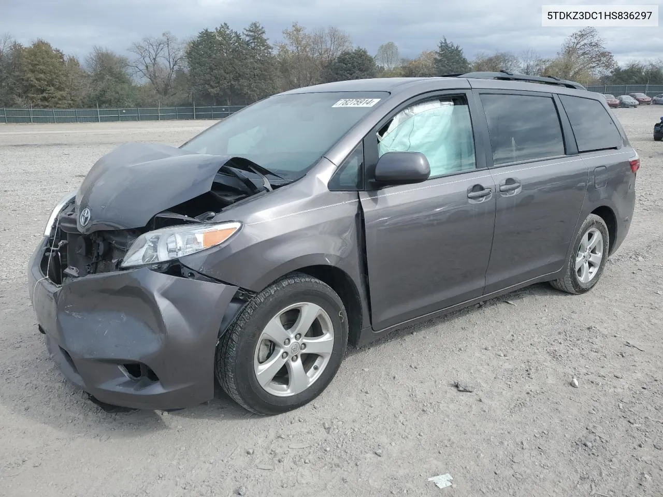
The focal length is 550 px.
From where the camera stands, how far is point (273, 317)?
9.47 feet

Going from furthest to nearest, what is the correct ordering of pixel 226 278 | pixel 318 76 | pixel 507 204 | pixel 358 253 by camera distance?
pixel 318 76, pixel 507 204, pixel 358 253, pixel 226 278

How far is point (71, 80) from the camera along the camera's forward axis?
5609cm

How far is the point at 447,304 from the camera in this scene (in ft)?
12.7

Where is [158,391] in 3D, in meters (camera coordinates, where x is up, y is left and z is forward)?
(-0.69, 0.83, 2.66)

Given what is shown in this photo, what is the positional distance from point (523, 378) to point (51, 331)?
281 centimetres

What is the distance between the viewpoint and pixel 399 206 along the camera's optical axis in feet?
11.0

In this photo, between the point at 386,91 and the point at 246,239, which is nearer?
the point at 246,239

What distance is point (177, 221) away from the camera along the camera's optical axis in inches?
111

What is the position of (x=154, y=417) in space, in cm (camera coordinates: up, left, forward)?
(-94, 98, 308)

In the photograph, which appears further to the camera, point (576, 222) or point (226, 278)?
point (576, 222)

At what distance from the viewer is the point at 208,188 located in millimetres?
2824

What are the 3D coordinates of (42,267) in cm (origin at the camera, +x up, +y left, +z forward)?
(-12, 174, 333)

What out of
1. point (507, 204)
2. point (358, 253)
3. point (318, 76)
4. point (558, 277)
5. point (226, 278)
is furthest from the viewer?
point (318, 76)

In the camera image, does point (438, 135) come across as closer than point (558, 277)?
Yes

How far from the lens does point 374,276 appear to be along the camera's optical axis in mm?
3309

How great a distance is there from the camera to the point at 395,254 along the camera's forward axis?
337cm

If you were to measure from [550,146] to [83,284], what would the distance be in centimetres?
362

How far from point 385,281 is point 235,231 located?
1052 millimetres

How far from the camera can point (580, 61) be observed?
66375 millimetres

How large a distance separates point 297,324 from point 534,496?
1404mm

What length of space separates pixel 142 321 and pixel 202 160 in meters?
0.93

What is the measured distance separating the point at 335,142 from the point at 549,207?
78.0 inches
